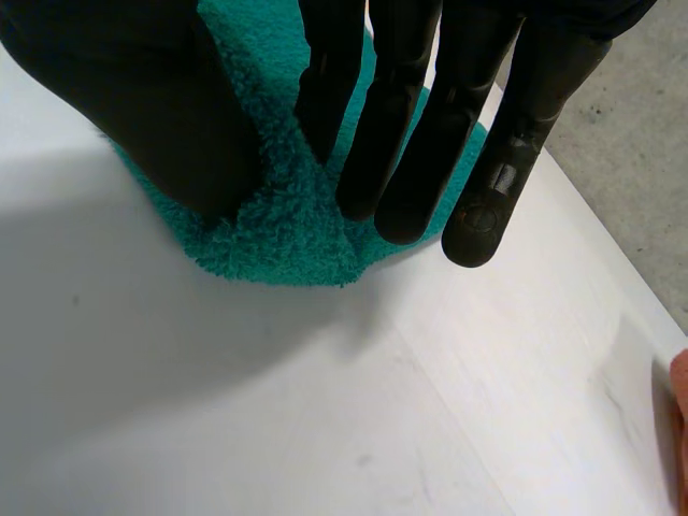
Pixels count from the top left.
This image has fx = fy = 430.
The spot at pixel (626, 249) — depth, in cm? 58.3 cm
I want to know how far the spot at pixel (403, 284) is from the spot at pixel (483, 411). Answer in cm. 6.4 cm
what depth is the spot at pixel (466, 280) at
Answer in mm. 231 mm
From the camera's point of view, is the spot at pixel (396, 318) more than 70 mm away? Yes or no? yes
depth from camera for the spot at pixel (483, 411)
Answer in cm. 18.1 cm
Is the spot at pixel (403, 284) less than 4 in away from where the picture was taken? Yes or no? no
